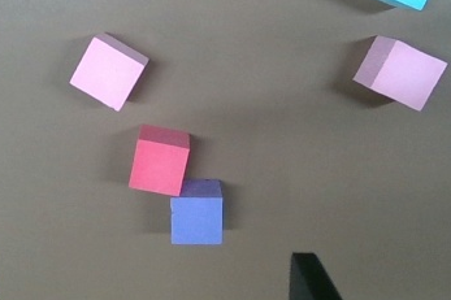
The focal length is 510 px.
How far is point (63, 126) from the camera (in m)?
0.627
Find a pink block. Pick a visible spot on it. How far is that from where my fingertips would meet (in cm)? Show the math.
Where the fingertips would meet: at (142, 279), depth: about 16.4 cm
Pink block: at (397, 70), depth: about 54.5 cm
Forward = object depth - fingertip depth = 54.5 - 16.4 = 38.1 cm
Right of the fingertips: about 25.2 cm
Down from the fingertips: about -8.2 cm
Distance = sqrt(forward^2 + right^2 + down^2) = sqrt(38.1^2 + 25.2^2 + (-8.2)^2) = 46.4 cm
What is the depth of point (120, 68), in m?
0.549
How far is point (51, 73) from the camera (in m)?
0.613
